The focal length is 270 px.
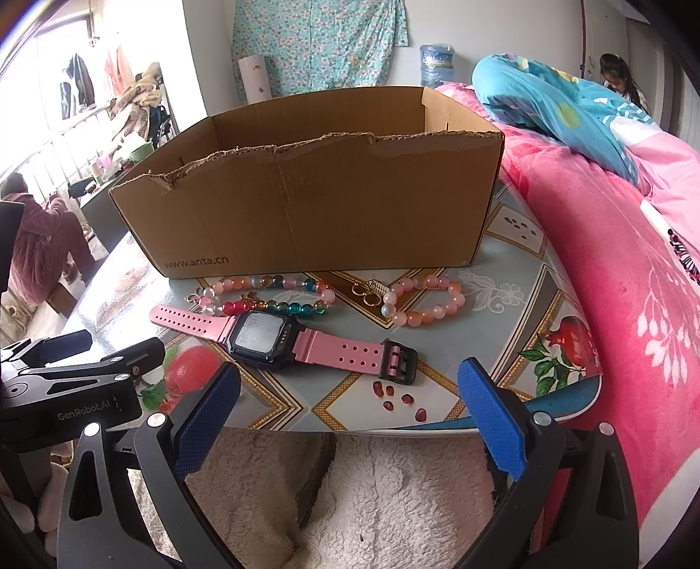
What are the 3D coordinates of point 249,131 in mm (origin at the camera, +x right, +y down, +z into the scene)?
(-137, -222, 314)

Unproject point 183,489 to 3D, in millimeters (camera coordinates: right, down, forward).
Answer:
(-39, 48, 42)

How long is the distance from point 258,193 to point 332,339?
10.7cm

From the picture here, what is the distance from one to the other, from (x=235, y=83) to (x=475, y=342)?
93.40 inches

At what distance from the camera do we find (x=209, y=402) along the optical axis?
0.082 meters

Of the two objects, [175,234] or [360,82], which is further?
[360,82]

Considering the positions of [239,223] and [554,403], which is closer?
[554,403]

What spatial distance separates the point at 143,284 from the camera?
0.239 m

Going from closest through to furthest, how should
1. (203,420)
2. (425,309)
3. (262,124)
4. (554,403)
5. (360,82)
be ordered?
(203,420), (554,403), (425,309), (262,124), (360,82)

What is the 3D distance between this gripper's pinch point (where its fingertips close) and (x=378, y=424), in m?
0.043

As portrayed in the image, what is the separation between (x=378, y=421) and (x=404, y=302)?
0.286 ft

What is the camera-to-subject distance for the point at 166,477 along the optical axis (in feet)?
0.140

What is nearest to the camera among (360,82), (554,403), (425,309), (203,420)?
(203,420)

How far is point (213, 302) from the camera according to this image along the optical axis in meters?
0.209

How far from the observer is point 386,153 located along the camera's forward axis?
0.457ft

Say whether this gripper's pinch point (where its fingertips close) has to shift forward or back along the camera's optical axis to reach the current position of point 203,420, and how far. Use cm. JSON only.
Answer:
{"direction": "back", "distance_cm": 5.4}

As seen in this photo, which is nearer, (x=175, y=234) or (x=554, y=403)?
(x=554, y=403)

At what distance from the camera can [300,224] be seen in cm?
18.7

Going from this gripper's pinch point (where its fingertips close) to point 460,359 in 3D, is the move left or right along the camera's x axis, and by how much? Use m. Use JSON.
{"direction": "right", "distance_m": 0.071}

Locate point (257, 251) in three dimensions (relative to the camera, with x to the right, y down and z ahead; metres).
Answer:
(-0.072, -0.031, 0.208)

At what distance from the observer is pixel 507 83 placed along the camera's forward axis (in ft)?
1.000

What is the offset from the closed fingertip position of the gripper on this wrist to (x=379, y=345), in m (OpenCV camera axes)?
(0.019, -0.003, 0.031)

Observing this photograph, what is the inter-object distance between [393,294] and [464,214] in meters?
0.075

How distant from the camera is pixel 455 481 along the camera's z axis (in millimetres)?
113

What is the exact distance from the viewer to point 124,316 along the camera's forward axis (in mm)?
211

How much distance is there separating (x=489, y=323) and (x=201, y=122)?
15.87 inches

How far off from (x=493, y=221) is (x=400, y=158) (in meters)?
0.153
